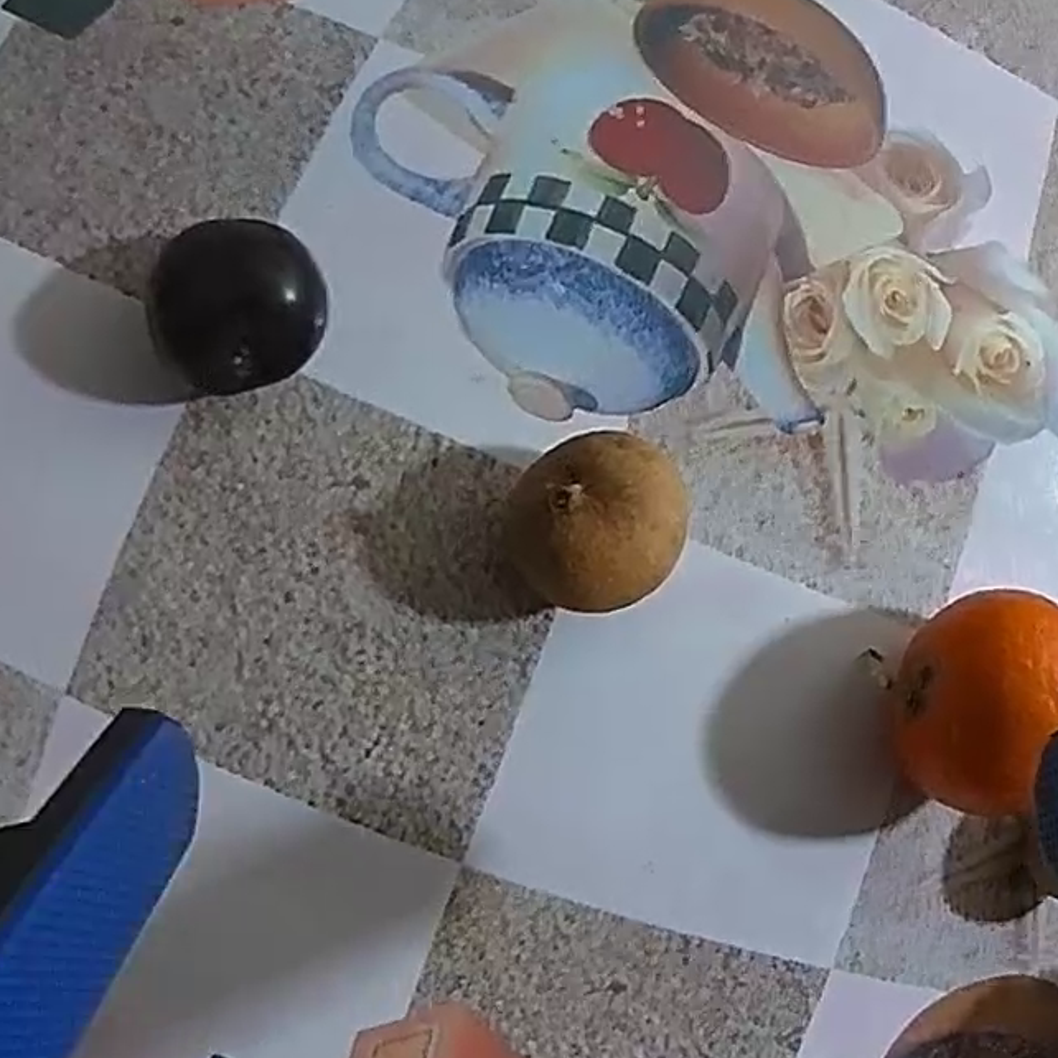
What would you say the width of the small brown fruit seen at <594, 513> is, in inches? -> Around 1.0in across.
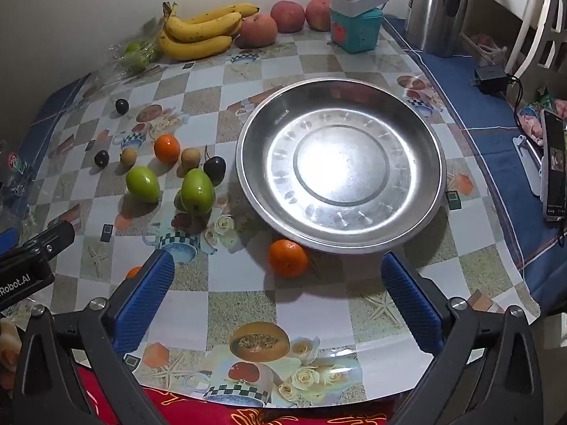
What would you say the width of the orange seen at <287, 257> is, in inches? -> Around 1.3in across.
